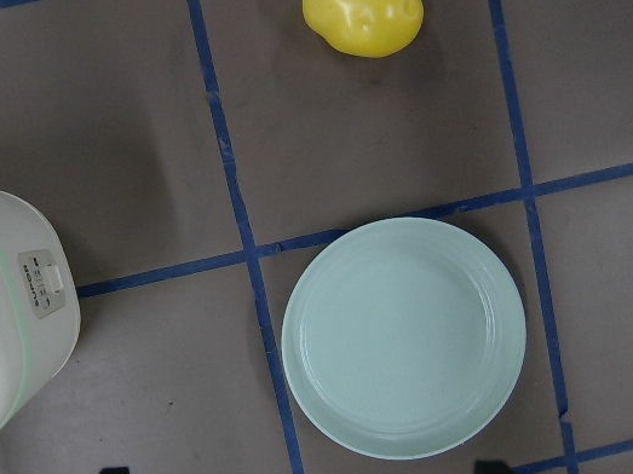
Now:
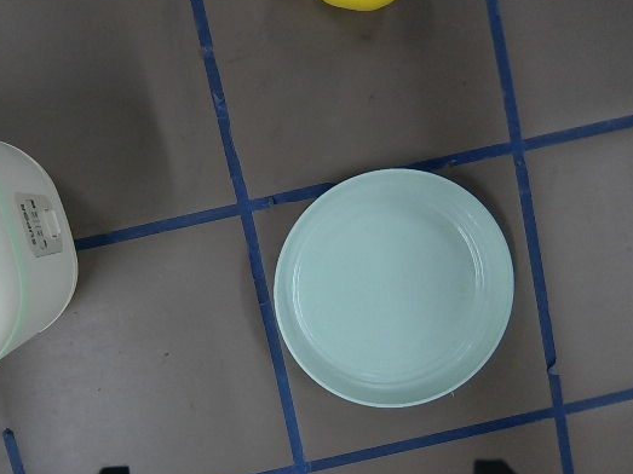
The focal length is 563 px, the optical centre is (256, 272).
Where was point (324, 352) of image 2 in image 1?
[333, 402]
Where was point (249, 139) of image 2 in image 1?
[256, 185]
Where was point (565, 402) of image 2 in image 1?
[577, 450]
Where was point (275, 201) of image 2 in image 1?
[282, 247]
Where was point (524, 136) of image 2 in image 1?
[535, 181]
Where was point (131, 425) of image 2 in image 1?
out of view
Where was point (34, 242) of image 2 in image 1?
[37, 303]
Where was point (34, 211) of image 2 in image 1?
[37, 269]
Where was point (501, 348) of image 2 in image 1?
[512, 397]
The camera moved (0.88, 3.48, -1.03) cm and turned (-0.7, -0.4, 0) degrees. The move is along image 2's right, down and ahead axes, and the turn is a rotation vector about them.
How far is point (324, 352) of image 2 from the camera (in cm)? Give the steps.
Match in image 1: (333, 402)
Lens distortion: small
Without the rotation = (333, 402) rotated by (0.7, 0.4, 0) degrees = (337, 395)
Disparity in y = 395 - 352 = 43 px
Pixels from centre = 395 - 272 = 123 px
Depth = (focal length * move down - pixels from centre * move ahead) / disparity = (563 * 3.48 - 123 * (-1.03)) / 43 = (1959.24 - (-126.69)) / 43 = 2085.93 / 43 = 48.5 cm
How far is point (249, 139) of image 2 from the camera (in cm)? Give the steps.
Match in image 1: (256, 185)
Lens distortion: small
Without the rotation = (256, 185) rotated by (0.7, 0.4, 0) degrees = (260, 178)
Disparity in y = 178 - 139 = 39 px
Pixels from centre = 178 - 272 = -94 px
Depth = (focal length * move down - pixels from centre * move ahead) / disparity = (563 * 3.48 - (-94) * (-1.03)) / 39 = (1959.24 - 96.82) / 39 = 1862.42 / 39 = 47.8 cm
